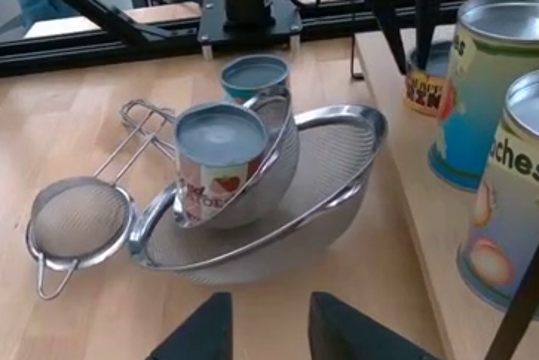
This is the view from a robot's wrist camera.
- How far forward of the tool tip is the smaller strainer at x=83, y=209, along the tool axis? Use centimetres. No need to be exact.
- 24 cm
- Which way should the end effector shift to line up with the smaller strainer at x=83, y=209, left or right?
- left
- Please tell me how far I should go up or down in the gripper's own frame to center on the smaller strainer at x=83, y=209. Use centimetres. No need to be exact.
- down by 5 cm
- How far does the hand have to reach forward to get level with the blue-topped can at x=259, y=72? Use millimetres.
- 359 mm
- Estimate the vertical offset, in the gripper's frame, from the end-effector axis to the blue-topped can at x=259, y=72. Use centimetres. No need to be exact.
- up by 4 cm
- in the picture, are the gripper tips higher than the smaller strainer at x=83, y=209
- no
